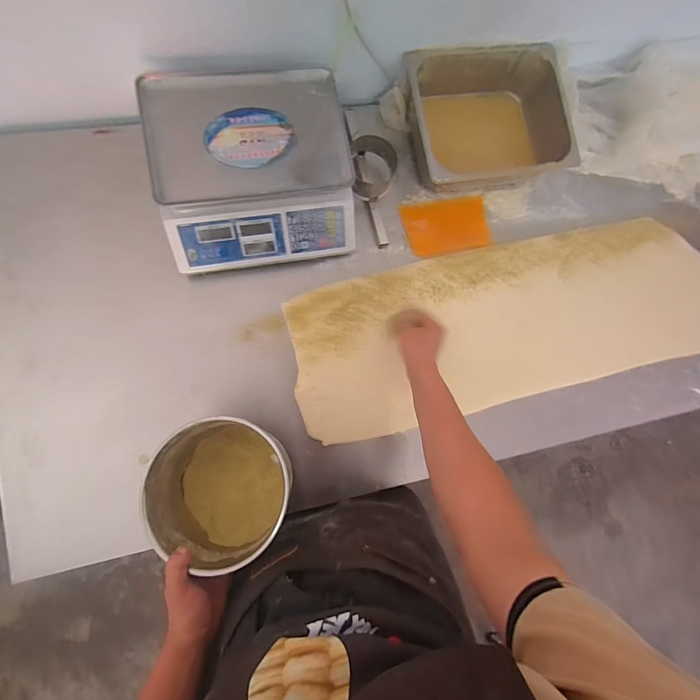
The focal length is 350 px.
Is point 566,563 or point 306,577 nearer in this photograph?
point 306,577

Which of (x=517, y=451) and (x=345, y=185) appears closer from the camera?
(x=345, y=185)

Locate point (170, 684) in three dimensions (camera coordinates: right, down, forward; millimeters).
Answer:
(-202, 376, 390)

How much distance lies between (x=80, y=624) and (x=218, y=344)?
140.9cm

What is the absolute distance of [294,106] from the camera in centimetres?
64.4

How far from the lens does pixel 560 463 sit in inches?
63.92

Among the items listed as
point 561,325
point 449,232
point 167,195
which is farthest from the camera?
point 561,325

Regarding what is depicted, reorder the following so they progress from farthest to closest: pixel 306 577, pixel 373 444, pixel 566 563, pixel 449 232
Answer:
pixel 566 563 → pixel 373 444 → pixel 449 232 → pixel 306 577

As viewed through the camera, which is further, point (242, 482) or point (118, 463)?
point (118, 463)

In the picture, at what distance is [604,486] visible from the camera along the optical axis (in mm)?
1653

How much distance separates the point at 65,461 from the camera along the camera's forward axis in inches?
24.41

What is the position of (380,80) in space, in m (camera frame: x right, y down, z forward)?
(0.063, -0.558, 0.710)

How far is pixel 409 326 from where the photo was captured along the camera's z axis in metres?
0.624

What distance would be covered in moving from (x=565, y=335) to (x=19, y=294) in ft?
3.676

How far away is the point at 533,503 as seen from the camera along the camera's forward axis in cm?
157.2

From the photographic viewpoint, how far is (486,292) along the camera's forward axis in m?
0.753

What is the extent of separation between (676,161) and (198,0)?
168.5cm

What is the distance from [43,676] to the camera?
128.1 cm

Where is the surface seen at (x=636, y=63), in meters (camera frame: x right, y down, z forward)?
(0.677, -0.679, 0.824)

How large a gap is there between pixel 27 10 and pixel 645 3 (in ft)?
6.445

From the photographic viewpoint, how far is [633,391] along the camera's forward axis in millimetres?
775

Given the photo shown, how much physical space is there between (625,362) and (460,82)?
0.735 m

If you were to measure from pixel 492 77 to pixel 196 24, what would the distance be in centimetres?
124.9
